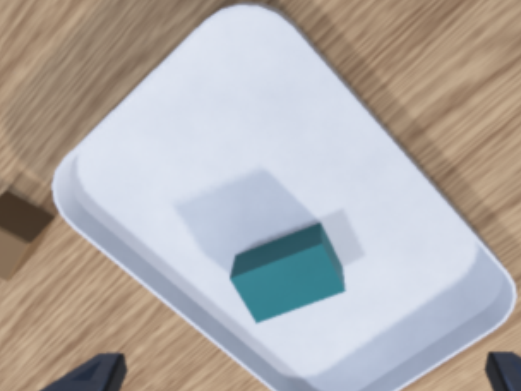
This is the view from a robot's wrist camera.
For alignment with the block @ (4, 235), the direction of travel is left.
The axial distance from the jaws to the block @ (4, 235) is 7.9 in.
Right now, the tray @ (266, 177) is 9.9 in from the gripper tips.
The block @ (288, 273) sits 9.7 in from the gripper's fingertips.
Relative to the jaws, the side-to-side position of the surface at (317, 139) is 0.3 in to the right.
